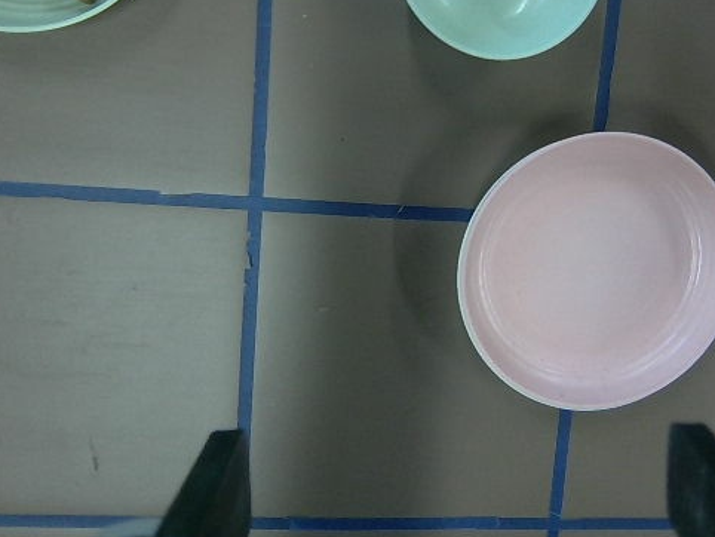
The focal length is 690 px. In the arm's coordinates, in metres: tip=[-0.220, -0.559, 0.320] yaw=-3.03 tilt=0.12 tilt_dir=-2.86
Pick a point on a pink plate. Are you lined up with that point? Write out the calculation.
Pink plate: pixel (598, 260)
Where the gripper would land: (365, 234)
Gap right in the picture ≈ 0.169 m
Gap up in the picture ≈ -0.025 m
Picture right, in the arm's axes = (cos(yaw), sin(yaw)) = (cos(-3.03), sin(-3.03)) = (-0.994, -0.111)
Picture up, in the arm's axes = (-sin(yaw), cos(yaw)) = (0.111, -0.994)
Move = gap right * picture right + gap up * picture up = 0.169 * (-0.994, -0.111) + (-0.025) * (0.111, -0.994) = (-0.171, 0.006) m
Goal = tip + move = (-0.220, -0.559) + (-0.171, 0.006) = (-0.391, -0.553) m
Distance to move = sqrt((-0.171)^2 + 0.006^2) = 0.171 m
Lined up (within 0.02 m)? 0.171 >= 0.02, so no
